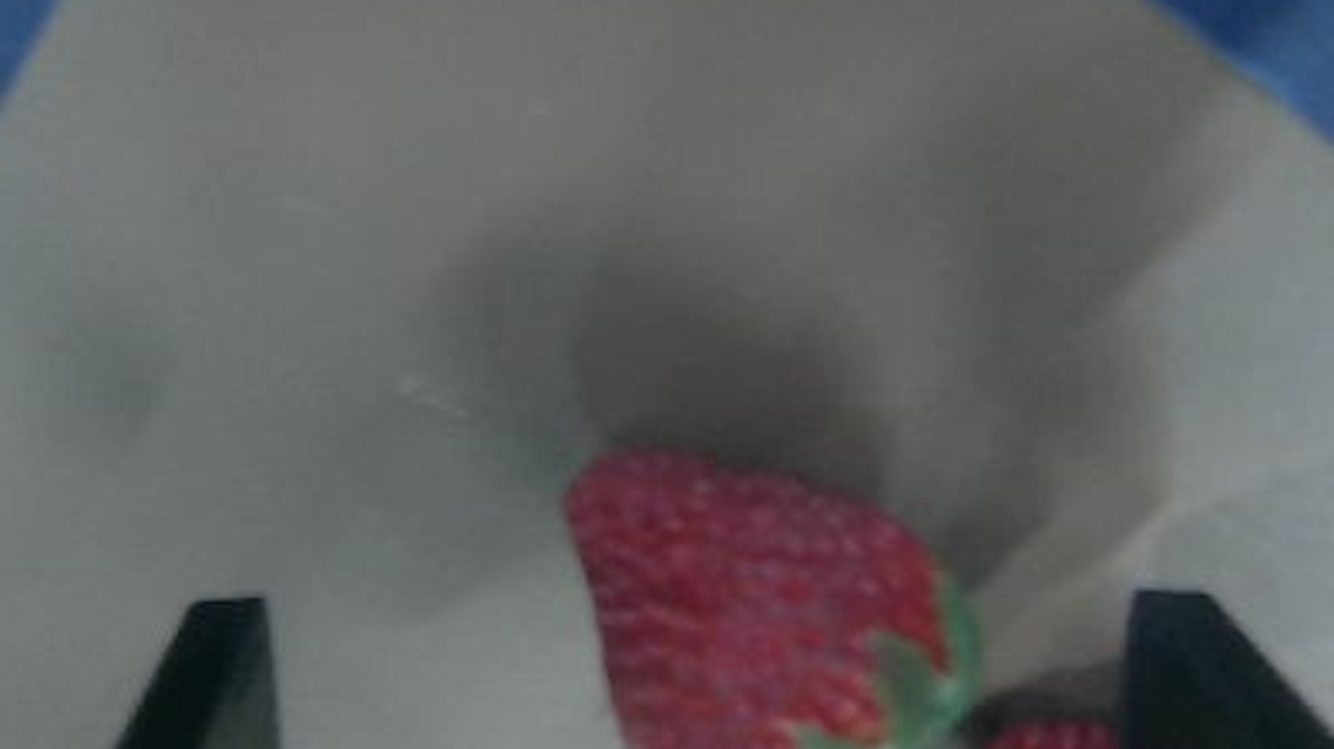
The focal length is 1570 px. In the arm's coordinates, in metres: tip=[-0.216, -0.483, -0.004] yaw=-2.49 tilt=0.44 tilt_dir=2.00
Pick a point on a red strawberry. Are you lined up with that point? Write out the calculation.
Red strawberry: pixel (791, 643)
Going straight down, the gripper lands at: (693, 650)
Error right in the image ≈ 0.009 m
Error up in the image ≈ 0.028 m
Image right, in the arm's axes = (cos(yaw), sin(yaw)) = (cos(-2.49), sin(-2.49)) = (-0.795, -0.606)
Image up, in the arm's axes = (-sin(yaw), cos(yaw)) = (0.606, -0.795)
Move = error right * image right + error up * image up = 0.009 * (-0.795, -0.606) + 0.028 * (0.606, -0.795) = (0.010, -0.028) m
Target = tip + move = (-0.216, -0.483) + (0.010, -0.028) = (-0.206, -0.511) m
Length of the move = sqrt(0.010^2 + (-0.028)^2) = 0.030 m
Lined up (within 0.02 m)? 0.030 >= 0.02, so no
